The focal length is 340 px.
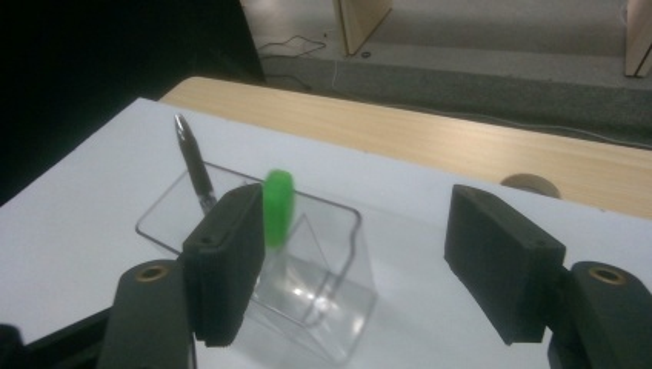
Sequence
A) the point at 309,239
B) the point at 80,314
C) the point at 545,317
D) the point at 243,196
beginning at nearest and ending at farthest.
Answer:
the point at 545,317 → the point at 243,196 → the point at 309,239 → the point at 80,314

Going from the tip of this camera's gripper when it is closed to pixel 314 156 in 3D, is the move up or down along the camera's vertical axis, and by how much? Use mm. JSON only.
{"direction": "up", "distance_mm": 37}

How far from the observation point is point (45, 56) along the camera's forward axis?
3.130 ft

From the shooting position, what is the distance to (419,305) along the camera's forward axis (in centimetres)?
23.7

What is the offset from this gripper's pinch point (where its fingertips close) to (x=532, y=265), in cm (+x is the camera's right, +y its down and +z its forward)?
(3.2, 0.9, -4.7)

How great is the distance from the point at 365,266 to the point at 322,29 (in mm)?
2090

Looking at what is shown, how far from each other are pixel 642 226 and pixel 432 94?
132.9 centimetres

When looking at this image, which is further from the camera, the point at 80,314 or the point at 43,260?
the point at 43,260

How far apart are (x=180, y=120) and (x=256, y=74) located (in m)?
1.39

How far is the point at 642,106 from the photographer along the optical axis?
3.862ft

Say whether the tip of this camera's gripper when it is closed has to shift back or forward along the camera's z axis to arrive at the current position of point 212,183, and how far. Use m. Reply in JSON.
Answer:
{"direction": "forward", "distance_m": 0.116}

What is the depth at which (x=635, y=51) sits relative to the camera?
128.1cm

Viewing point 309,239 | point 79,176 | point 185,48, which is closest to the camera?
point 309,239

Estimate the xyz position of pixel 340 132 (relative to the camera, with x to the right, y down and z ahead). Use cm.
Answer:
(1.8, -6.2, 40.6)

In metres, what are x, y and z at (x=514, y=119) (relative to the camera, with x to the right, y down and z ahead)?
(0.728, -0.252, 1.281)

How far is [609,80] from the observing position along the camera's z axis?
1292mm

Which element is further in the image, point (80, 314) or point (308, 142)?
point (308, 142)

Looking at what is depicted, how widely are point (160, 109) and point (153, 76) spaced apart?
90.6cm

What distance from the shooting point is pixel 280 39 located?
2.07 meters

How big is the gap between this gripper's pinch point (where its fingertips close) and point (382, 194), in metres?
0.20

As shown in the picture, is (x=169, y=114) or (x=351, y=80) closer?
(x=169, y=114)

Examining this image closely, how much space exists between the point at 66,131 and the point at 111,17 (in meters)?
0.40

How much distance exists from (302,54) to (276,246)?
73.59 inches

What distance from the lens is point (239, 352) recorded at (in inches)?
9.51

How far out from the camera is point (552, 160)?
320 mm

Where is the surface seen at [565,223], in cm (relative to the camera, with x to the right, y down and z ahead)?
(18.3, 3.0, 25.4)

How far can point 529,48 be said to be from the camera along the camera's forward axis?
1.53 metres
